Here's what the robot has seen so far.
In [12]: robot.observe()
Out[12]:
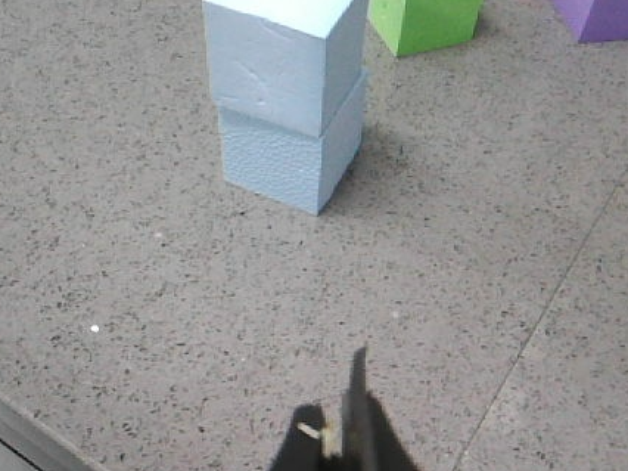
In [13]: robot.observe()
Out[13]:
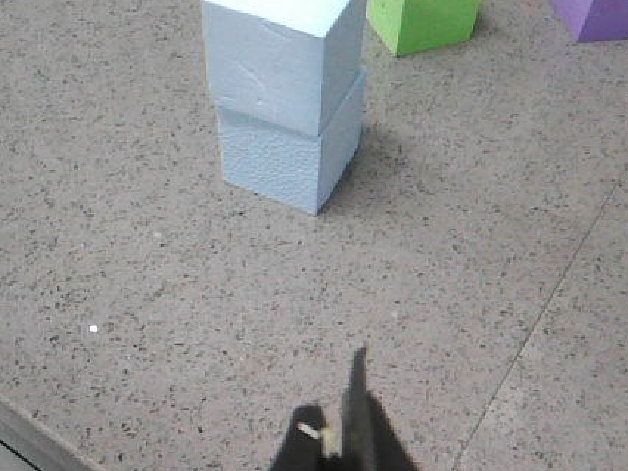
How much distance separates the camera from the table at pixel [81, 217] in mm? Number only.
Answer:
398
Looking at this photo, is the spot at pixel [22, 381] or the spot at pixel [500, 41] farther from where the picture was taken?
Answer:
spot at pixel [500, 41]
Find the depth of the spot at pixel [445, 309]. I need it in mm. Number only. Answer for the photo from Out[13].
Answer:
371
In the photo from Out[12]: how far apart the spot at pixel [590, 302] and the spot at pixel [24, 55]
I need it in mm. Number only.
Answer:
379
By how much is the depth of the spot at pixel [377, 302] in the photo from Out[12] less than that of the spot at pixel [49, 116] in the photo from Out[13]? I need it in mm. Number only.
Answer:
75
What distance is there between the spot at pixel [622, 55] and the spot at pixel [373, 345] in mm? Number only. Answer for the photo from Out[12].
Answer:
304
